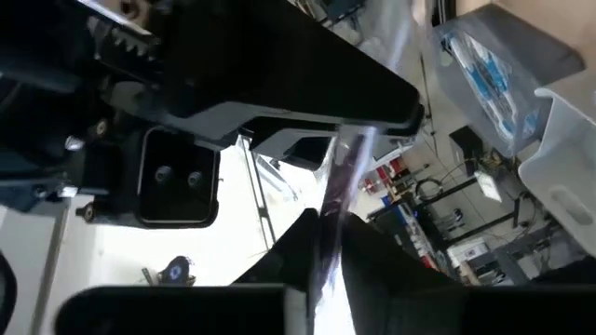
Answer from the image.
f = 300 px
(1) Of the spot at pixel <295, 295> and the spot at pixel <131, 170>, which lies nearer to the camera?
Solution: the spot at pixel <295, 295>
(2) How much farther off is the spot at pixel <575, 283> than the spot at pixel <388, 118>? A rough figure will do.
Solution: Looks like 1982mm.
(3) Between the spot at pixel <189, 94> and the spot at pixel <131, 170>, what's the distance? A rough figure will do.
Solution: 52mm or so.
(4) Work out whether the spot at pixel <215, 269> or the spot at pixel <189, 94> is the more distant one.
Solution: Probably the spot at pixel <215, 269>.
(5) How far is the spot at pixel <259, 211> from where the picture was taken? A rough figure will do.
Solution: It's roughly 3530mm from the lens.
